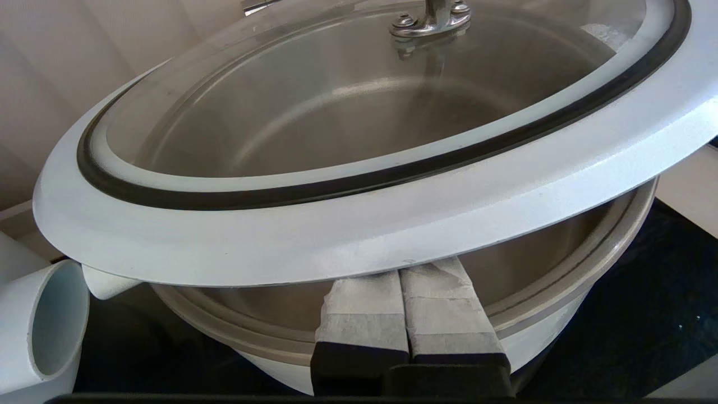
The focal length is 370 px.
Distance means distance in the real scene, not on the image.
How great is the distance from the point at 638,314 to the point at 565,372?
69mm

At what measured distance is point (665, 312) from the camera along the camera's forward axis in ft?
0.787

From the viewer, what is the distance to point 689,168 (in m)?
0.298

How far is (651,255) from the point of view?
26.2 cm

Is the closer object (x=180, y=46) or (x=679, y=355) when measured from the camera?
(x=679, y=355)

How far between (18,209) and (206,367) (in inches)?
12.25

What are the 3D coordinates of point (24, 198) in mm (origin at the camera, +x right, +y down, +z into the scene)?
(-369, -9, 398)

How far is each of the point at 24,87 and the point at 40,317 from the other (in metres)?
0.244

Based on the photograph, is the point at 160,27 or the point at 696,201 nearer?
the point at 696,201

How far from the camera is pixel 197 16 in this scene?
345 millimetres

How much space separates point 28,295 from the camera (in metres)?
0.210

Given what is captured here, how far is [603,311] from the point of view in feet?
0.798

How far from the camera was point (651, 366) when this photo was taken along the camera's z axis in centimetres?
22.2

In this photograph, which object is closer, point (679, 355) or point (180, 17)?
point (679, 355)

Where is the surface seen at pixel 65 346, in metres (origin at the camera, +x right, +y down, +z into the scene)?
(-0.174, 0.083, 0.214)

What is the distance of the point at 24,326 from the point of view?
0.642 ft

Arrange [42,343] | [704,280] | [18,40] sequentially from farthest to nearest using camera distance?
[18,40], [704,280], [42,343]

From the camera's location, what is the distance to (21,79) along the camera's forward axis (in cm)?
32.8

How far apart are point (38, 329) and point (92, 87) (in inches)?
9.78

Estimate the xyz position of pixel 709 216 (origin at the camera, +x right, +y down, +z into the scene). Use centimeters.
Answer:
(26.8, 0.8, 27.6)

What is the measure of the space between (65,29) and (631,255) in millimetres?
497

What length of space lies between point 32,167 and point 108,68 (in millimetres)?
144

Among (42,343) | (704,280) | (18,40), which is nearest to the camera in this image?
(42,343)
